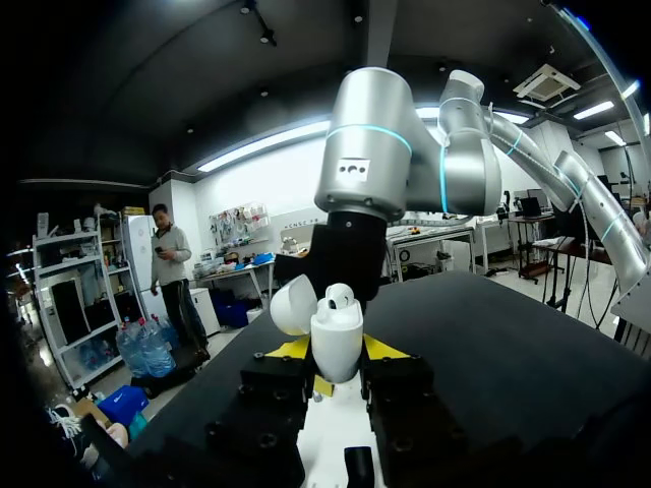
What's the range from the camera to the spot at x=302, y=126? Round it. The spot at x=302, y=126 sits about 252 centimeters away.
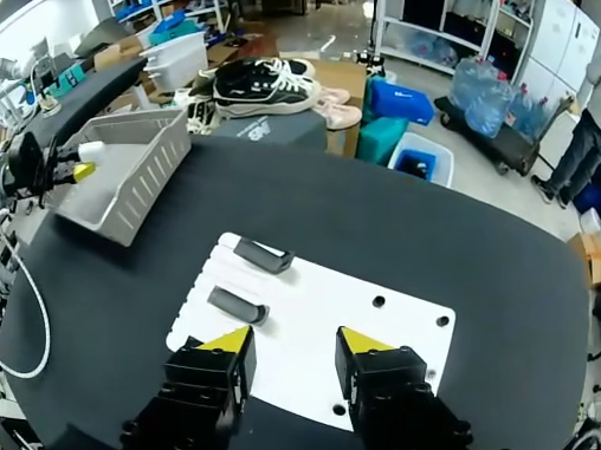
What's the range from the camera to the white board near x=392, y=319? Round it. The white board near x=392, y=319 sits about 24 centimeters away.
